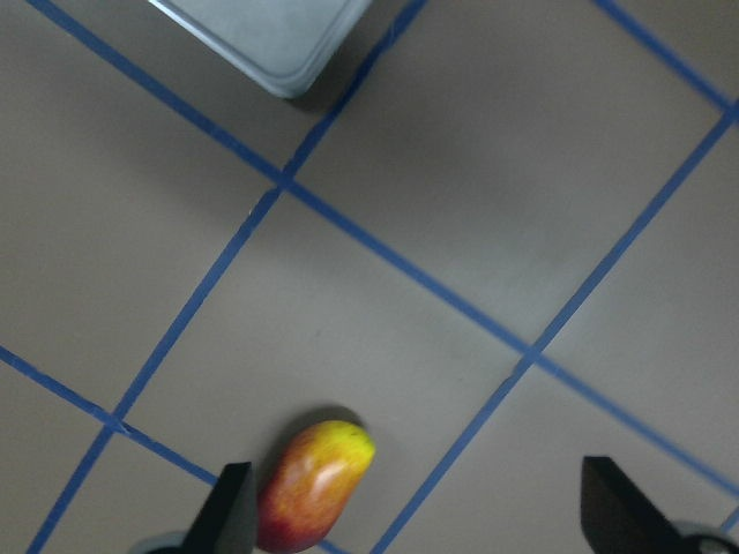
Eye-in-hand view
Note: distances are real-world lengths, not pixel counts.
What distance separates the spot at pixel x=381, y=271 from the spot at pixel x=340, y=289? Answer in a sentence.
I get 3.4cm.
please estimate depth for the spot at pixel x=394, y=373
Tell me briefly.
About 41.2cm from the camera.
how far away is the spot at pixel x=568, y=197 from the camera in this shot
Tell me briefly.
Around 39.6cm.
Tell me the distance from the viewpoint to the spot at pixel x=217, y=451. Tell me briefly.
Approximately 41.7cm.
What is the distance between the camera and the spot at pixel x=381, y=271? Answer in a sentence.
The depth is 40.1cm.
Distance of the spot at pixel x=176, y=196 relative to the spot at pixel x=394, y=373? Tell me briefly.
~20.8cm
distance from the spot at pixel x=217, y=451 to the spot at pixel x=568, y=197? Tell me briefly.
Around 33.0cm, point to point.
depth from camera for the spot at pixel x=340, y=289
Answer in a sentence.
The spot at pixel x=340, y=289 sits about 40.2cm away.
